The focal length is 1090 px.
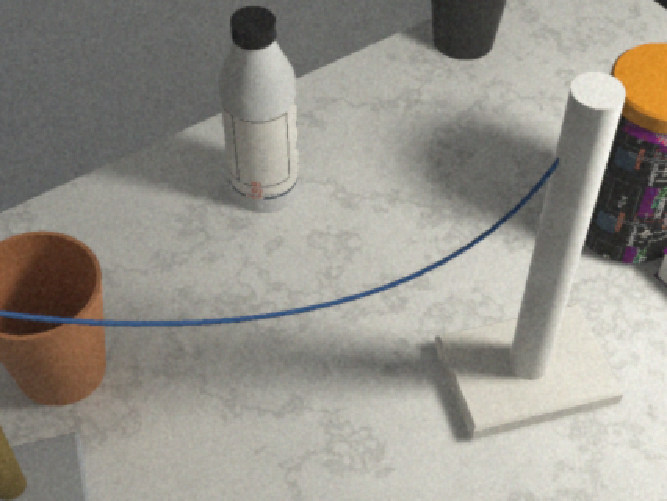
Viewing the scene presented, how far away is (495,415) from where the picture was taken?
708mm

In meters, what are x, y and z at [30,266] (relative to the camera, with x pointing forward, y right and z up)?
(0.716, -0.196, -0.011)

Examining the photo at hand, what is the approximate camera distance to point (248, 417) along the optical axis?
725 millimetres

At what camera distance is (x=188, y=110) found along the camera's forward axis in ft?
7.446

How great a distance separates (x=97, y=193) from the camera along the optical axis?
0.852m

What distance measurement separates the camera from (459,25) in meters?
0.919

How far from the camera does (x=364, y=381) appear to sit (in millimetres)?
743

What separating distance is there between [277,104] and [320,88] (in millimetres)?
176

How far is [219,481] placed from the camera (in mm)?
695

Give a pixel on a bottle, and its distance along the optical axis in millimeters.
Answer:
(259, 115), 760 millimeters

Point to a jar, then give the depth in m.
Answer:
[656, 151], 0.712 m

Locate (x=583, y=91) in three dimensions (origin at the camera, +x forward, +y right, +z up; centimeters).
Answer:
(54.3, 12.5, 7.9)

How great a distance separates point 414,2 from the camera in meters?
2.499
